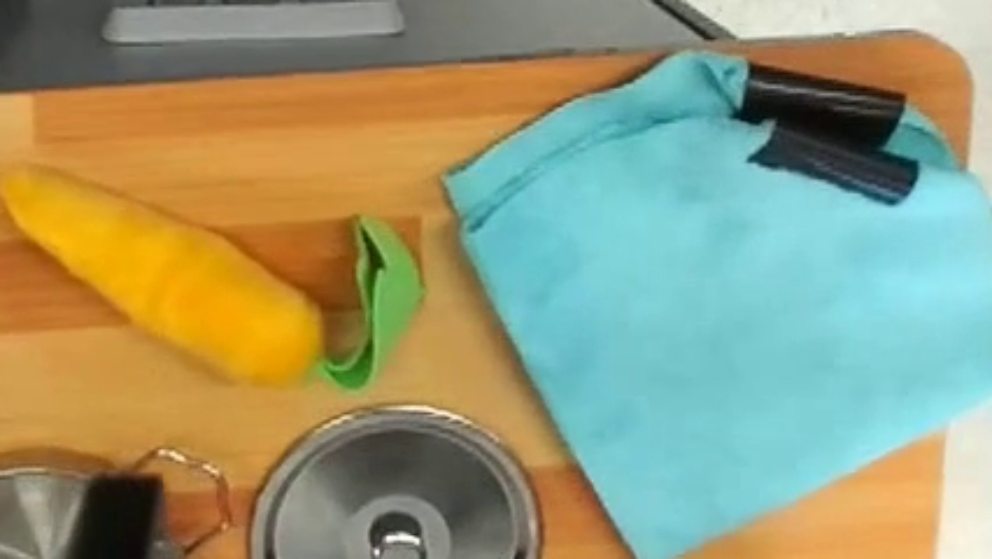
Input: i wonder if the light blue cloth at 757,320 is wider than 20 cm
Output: no
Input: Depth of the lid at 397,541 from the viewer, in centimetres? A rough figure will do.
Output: 57 cm
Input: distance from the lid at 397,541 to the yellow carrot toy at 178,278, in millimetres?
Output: 126 mm
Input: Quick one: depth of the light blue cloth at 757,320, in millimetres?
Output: 541 mm
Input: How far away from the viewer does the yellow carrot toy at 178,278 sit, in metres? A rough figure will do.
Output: 0.51 m
